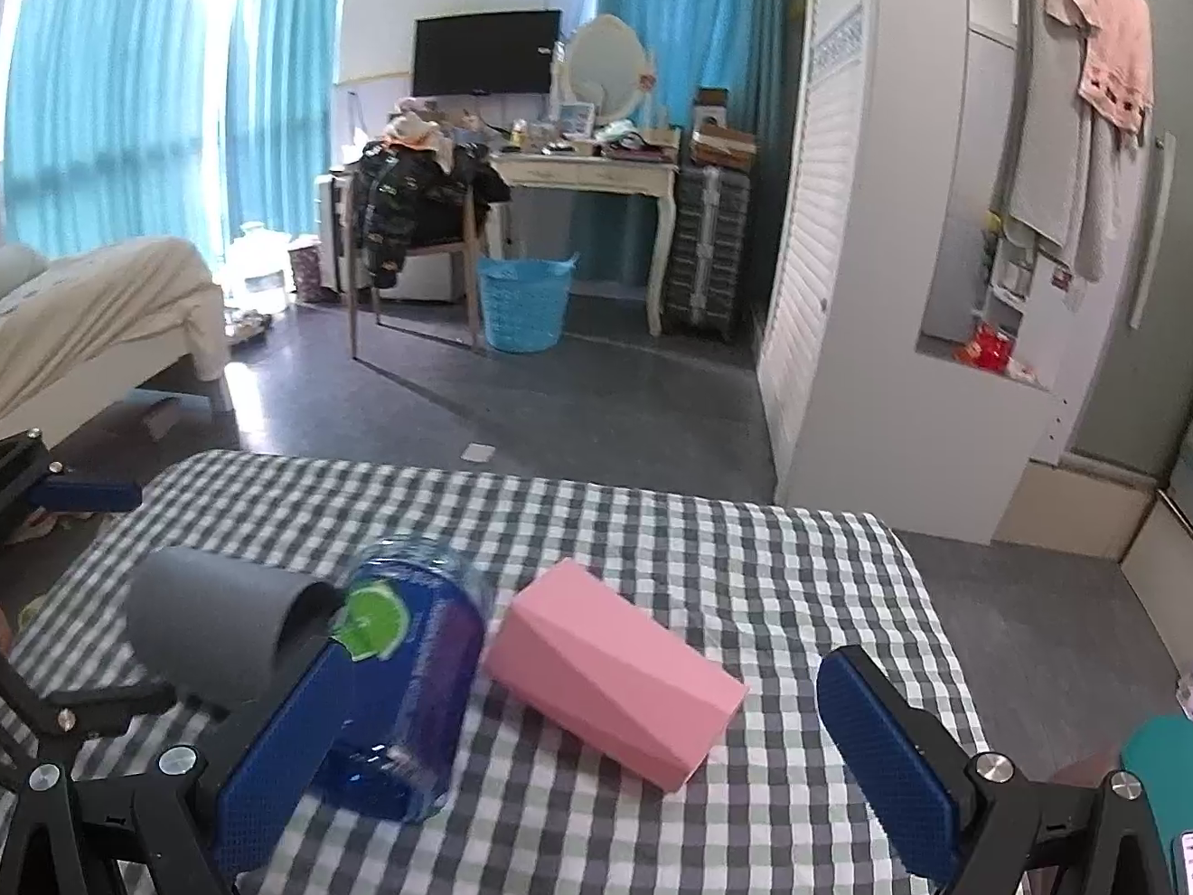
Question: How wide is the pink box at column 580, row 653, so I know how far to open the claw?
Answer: Roughly 0.057 metres.

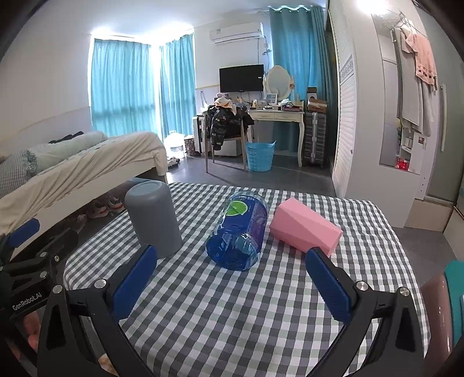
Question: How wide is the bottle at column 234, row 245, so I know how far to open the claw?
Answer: Roughly 0.058 metres.

